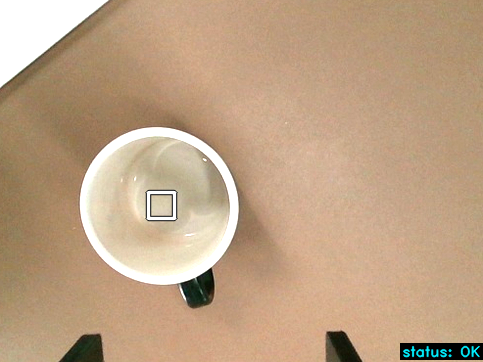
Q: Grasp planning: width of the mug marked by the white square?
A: 10.0 centimetres
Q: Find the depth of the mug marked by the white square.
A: 31.4 centimetres
